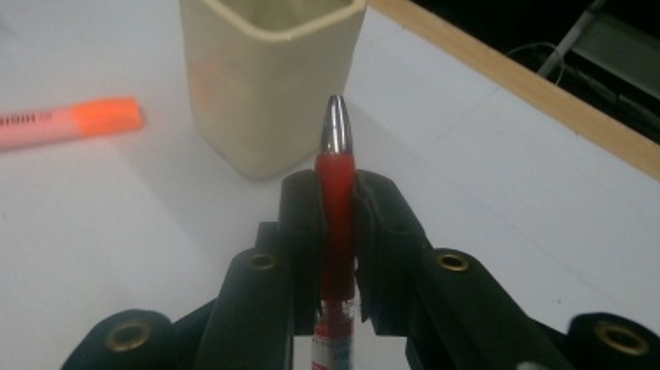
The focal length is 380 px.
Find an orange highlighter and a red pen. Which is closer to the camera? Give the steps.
Orange highlighter: pixel (39, 126), depth ~ 24.0 cm
Red pen: pixel (334, 212), depth ~ 10.1 cm
Compare the depths: 10.1 < 24.0
Answer: red pen
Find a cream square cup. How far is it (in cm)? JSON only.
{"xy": [269, 67], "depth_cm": 18.0}
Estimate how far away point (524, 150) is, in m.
0.318
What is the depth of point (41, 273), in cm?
19.9
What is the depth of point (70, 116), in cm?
24.7
